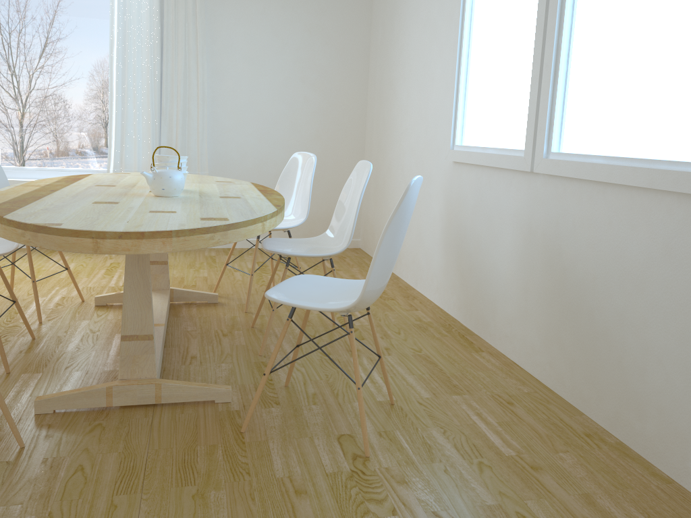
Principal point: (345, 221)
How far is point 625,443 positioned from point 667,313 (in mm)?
518

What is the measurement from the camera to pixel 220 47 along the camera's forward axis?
4886mm

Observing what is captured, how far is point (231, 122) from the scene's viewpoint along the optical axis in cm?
500

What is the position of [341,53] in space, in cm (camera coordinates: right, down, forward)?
(-4, -144, 513)

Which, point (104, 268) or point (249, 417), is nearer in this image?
point (249, 417)

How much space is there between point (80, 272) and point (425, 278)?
2.33 metres

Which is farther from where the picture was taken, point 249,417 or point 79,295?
point 79,295

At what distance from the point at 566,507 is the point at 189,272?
3.10 metres

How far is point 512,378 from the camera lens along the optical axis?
261cm

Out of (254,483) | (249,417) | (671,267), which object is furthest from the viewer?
(249,417)

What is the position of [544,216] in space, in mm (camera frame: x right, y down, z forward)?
(862, -19, 2583)

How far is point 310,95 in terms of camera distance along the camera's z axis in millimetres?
5125

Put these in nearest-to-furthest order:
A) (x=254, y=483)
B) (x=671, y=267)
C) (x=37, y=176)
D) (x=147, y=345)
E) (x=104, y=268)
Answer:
1. (x=254, y=483)
2. (x=671, y=267)
3. (x=147, y=345)
4. (x=104, y=268)
5. (x=37, y=176)

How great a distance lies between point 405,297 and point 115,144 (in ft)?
8.56

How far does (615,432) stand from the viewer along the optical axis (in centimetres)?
214

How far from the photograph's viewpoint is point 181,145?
4.82 meters

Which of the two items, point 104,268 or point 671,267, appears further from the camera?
point 104,268

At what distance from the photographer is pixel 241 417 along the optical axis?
2.15 m

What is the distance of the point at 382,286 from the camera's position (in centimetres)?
200

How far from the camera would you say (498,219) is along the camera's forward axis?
2.98m

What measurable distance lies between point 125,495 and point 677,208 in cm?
185

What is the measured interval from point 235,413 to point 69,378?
0.74 m

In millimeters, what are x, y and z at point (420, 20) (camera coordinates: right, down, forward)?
(505, -1360, 4045)
